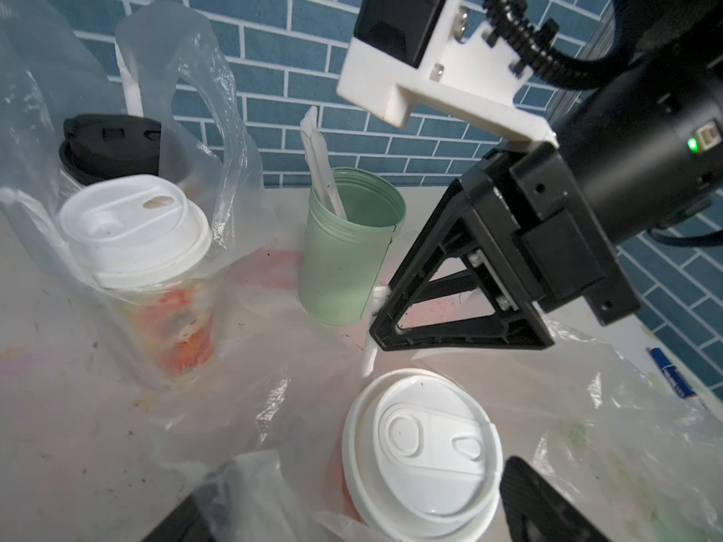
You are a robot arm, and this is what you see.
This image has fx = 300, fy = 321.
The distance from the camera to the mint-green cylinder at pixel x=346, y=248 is three hundred twenty-four millimetres.
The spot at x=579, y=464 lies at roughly three hundred fifty-six millimetres from the camera.
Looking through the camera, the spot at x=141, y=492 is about two hundred fifty-one millimetres away.
